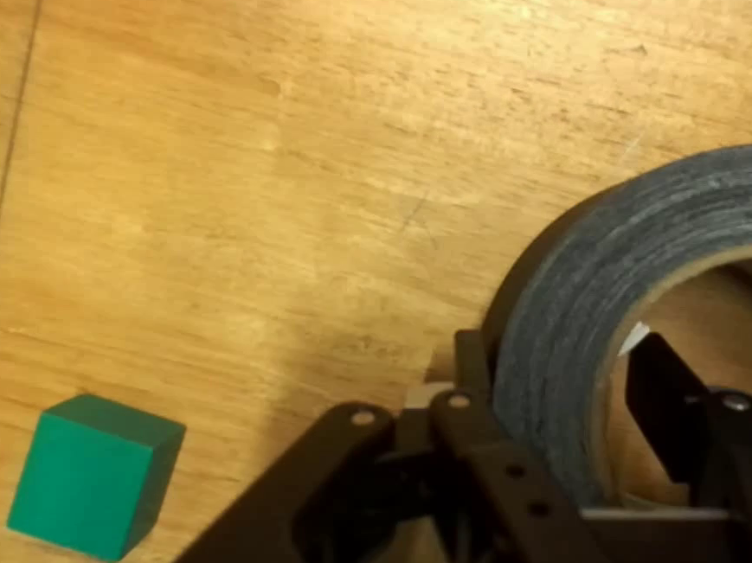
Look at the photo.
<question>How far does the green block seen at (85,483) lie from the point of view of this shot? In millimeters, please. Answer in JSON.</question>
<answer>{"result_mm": 166}</answer>
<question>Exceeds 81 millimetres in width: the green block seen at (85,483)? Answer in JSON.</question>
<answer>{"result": false}</answer>
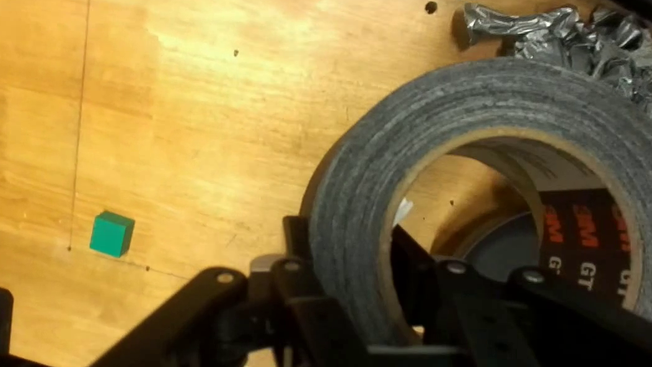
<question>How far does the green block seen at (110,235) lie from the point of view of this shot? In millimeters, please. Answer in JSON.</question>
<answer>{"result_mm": 437}</answer>
